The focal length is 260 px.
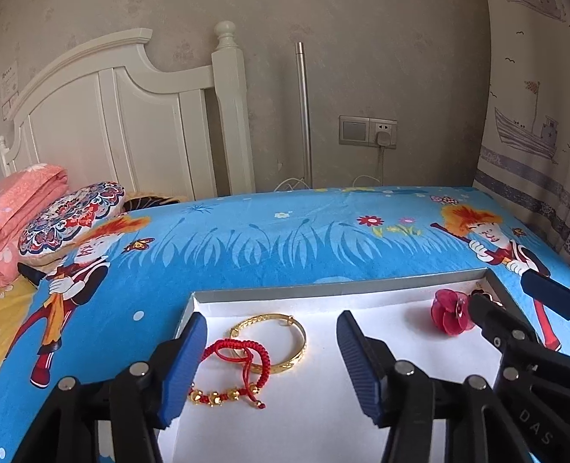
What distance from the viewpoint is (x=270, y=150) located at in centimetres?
76.9

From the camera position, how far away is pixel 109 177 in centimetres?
81.7

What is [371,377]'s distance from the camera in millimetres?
71

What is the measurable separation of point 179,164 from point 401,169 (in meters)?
0.688

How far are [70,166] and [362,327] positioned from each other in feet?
3.864

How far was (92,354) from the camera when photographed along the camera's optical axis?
0.576 ft

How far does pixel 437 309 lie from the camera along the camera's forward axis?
183 mm

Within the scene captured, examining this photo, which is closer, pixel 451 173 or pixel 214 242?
pixel 214 242

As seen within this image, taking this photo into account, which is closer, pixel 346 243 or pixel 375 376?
pixel 375 376

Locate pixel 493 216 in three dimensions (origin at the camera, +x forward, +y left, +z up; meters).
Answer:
(0.375, -0.382, 0.035)

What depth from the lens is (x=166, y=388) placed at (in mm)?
63

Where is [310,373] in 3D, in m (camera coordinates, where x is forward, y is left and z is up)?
(0.168, -0.019, -0.100)

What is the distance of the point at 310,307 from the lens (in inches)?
8.35

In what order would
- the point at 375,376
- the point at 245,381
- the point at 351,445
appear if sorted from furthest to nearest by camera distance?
the point at 245,381, the point at 351,445, the point at 375,376

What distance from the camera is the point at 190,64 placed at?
650 mm

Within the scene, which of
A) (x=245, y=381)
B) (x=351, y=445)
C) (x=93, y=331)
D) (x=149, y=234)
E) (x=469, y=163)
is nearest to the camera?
(x=351, y=445)

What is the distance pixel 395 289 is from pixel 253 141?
661mm

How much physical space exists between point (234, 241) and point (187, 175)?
0.555m

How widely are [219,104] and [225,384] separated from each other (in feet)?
2.248

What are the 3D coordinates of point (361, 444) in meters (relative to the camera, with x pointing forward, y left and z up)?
(0.118, -0.050, -0.129)

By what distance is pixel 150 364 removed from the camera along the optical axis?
7.0 centimetres

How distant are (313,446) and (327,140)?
736 mm

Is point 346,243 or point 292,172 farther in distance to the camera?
point 292,172
